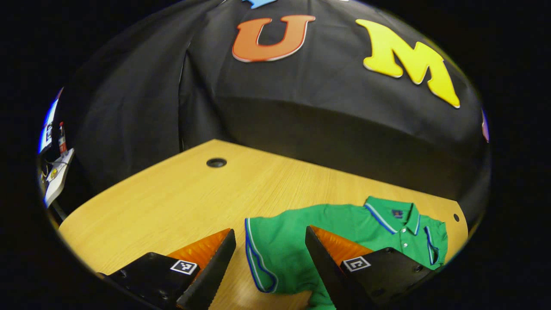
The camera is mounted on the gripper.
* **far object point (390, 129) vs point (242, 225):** point (390, 129)
